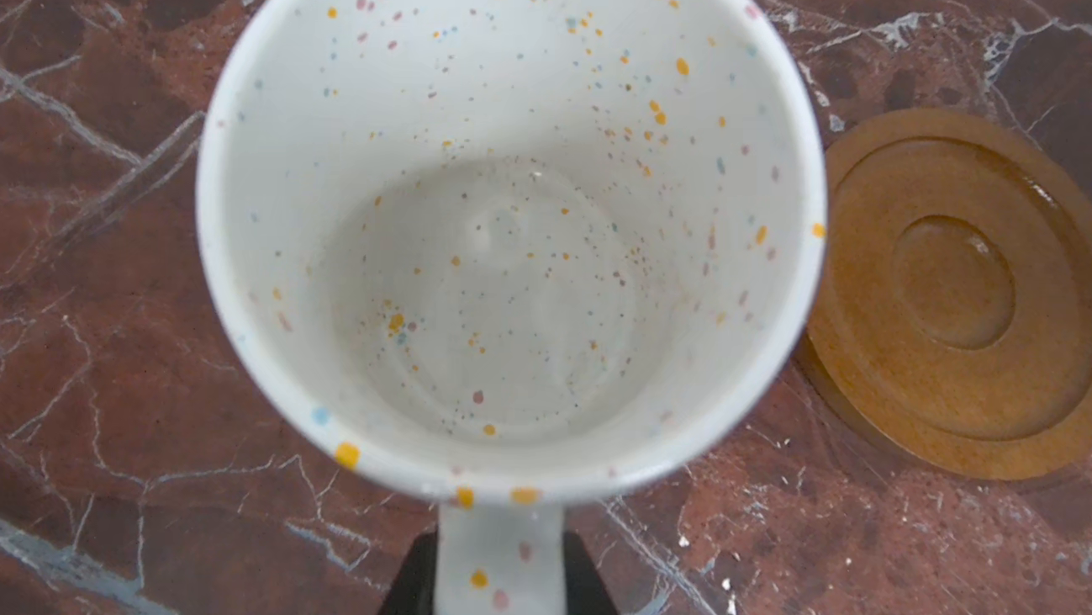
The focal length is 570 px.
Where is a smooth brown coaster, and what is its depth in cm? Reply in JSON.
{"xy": [968, 342], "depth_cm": 17.7}
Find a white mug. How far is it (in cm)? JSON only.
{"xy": [436, 161], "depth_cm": 13.9}
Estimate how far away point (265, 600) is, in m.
0.16
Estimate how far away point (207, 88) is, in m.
0.19
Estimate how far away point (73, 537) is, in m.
0.16
